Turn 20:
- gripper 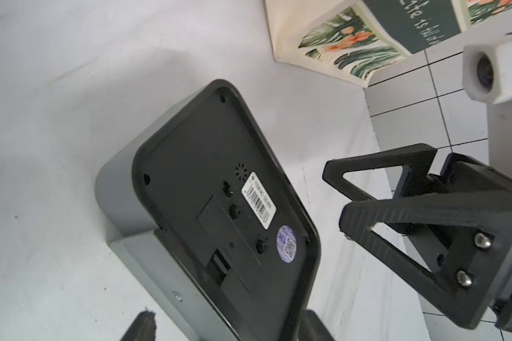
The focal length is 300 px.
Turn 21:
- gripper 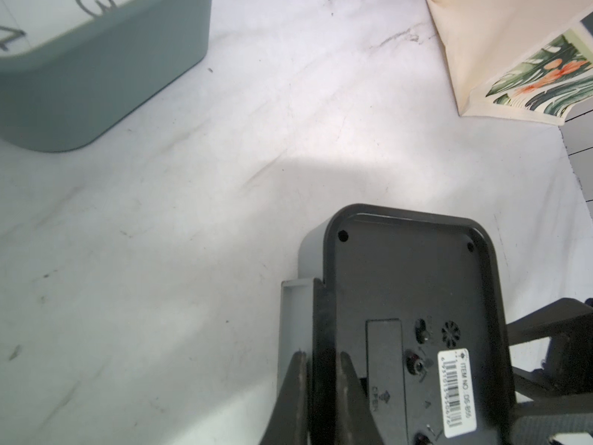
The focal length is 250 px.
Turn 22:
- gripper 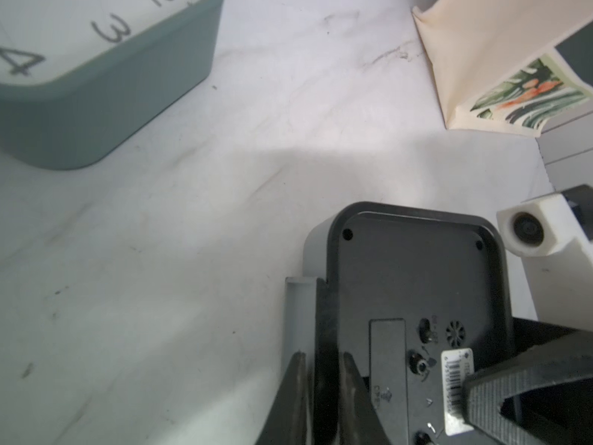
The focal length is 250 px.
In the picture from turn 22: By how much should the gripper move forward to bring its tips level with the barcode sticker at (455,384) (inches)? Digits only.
0.3

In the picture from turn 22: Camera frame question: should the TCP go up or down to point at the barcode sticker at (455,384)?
down

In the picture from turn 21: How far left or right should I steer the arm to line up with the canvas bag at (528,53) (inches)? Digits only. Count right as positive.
6.8

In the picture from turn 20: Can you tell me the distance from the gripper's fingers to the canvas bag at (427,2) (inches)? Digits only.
13.5

